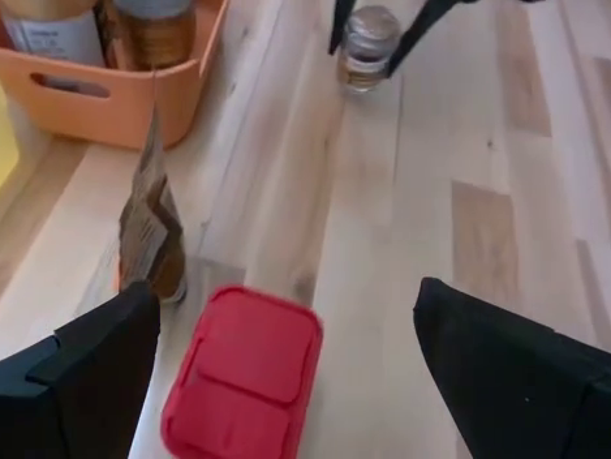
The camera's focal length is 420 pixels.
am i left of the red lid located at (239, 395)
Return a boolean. false
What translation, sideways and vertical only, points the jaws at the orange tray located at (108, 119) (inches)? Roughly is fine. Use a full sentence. To line the gripper up with the orange tray located at (108, 119), it should move 4 inches left and 1 inch up.
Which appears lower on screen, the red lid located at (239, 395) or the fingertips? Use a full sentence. In the picture, the red lid located at (239, 395) appears lower than the fingertips.
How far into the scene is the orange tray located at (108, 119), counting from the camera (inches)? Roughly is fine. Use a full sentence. From the lens, the orange tray located at (108, 119) is about 11 inches away.
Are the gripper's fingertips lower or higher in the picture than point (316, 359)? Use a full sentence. The gripper's fingertips are higher in the picture.
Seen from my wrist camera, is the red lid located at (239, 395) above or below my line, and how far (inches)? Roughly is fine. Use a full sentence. Viewed through the wrist-mounted camera, the red lid located at (239, 395) is displaced vertically from the gripper's boresight by 2 inches down.
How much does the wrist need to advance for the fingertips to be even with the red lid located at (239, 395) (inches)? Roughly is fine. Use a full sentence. Along the gripper's pointing direction, the red lid located at (239, 395) lies ahead of the fingertips by 1 inch.
